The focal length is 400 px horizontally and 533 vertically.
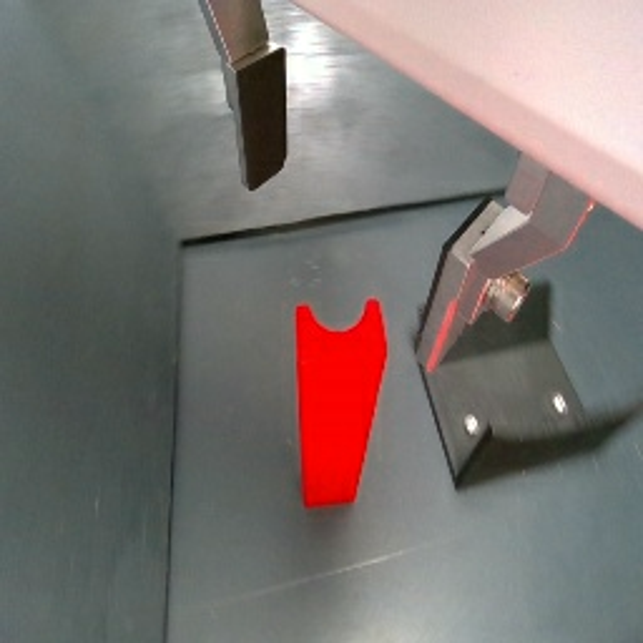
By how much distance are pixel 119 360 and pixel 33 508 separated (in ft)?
0.309

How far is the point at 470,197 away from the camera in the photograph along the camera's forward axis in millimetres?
435

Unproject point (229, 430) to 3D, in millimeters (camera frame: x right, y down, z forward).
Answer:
(-67, 63, 311)

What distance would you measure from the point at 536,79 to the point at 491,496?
10.89 inches

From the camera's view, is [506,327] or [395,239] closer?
[506,327]

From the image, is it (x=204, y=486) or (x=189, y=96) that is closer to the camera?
(x=204, y=486)

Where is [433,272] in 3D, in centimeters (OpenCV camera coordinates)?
(11.7, -3.8, 38.6)

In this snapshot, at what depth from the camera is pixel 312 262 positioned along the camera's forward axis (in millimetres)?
391

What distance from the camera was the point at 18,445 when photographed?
0.217m

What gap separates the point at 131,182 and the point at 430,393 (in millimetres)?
305

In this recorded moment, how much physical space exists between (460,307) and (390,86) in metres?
0.342

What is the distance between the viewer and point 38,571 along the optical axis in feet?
0.670

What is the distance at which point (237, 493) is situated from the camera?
0.289m

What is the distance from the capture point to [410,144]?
411 mm

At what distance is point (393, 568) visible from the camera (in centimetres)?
26.6

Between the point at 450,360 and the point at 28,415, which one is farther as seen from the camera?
the point at 450,360

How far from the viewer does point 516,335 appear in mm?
336

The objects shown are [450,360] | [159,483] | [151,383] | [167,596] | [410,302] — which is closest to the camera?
[167,596]

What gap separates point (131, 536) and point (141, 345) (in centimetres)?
10.9

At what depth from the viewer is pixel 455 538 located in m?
0.275

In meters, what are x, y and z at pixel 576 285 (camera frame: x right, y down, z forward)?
(0.257, -0.029, 0.381)

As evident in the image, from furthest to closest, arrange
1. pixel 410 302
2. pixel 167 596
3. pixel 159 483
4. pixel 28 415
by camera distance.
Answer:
pixel 410 302 → pixel 159 483 → pixel 167 596 → pixel 28 415

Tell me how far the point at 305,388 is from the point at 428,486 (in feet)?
0.528
